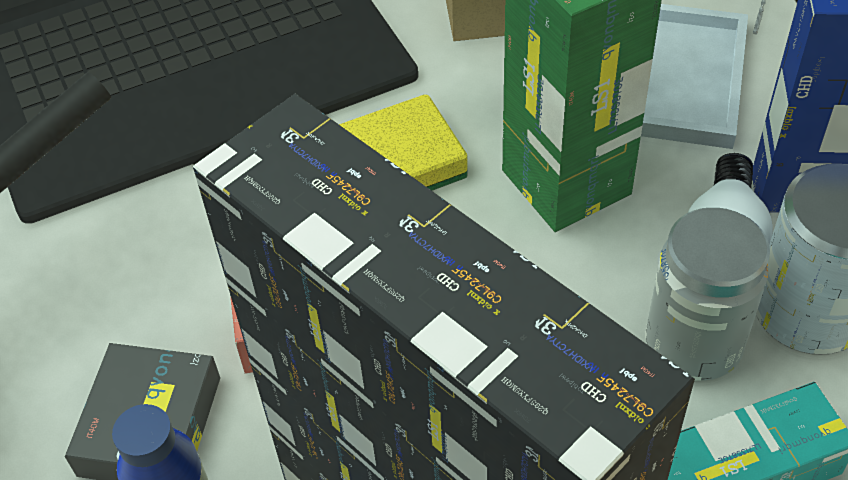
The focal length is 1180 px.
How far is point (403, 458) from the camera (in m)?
0.51
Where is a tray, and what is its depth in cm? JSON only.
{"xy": [696, 76], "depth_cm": 91.9}
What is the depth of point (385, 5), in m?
0.99
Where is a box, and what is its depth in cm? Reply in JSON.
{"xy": [138, 384], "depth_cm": 73.7}
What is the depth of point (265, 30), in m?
0.96
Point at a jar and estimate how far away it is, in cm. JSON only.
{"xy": [708, 291], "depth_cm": 67.8}
